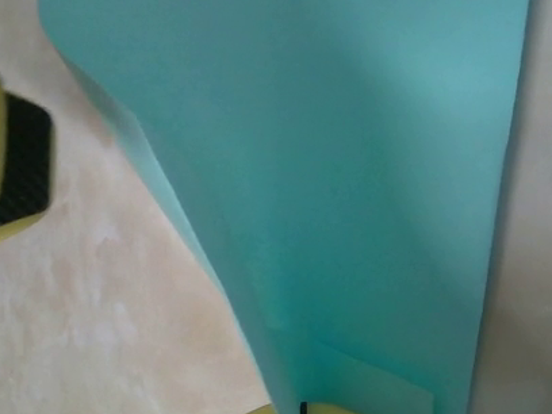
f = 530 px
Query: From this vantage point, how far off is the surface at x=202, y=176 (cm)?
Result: 11.5
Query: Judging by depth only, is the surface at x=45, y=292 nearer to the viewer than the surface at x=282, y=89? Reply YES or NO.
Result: NO.
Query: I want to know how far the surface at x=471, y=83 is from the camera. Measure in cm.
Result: 7.9
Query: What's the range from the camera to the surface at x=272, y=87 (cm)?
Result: 10.3
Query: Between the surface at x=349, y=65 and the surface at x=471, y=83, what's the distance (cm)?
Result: 2.1
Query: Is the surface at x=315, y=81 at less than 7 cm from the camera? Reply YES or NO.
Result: NO.
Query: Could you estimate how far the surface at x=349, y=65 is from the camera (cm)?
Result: 9.1
